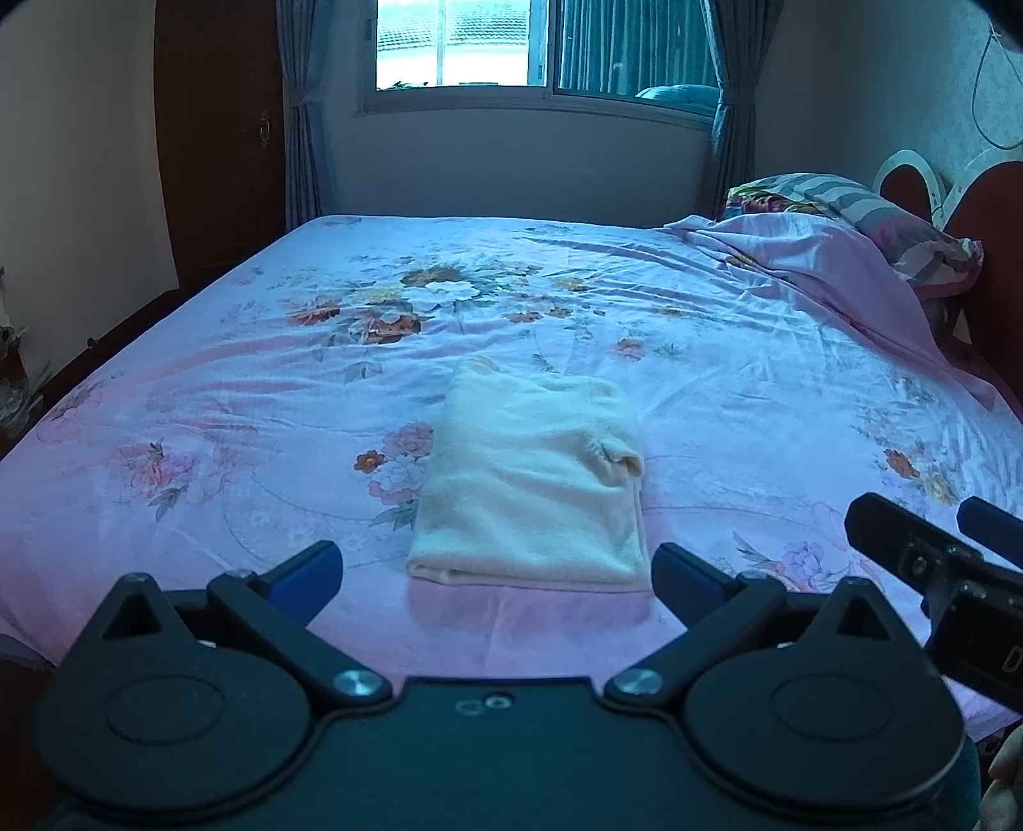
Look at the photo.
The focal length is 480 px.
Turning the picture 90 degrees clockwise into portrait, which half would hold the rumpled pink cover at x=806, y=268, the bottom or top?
bottom
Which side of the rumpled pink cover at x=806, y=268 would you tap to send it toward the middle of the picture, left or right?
right
